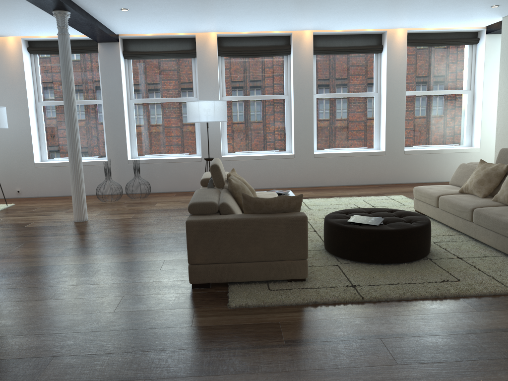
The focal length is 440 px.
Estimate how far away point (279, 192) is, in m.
6.868
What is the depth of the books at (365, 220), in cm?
427.7
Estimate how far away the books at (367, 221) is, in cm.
430.0
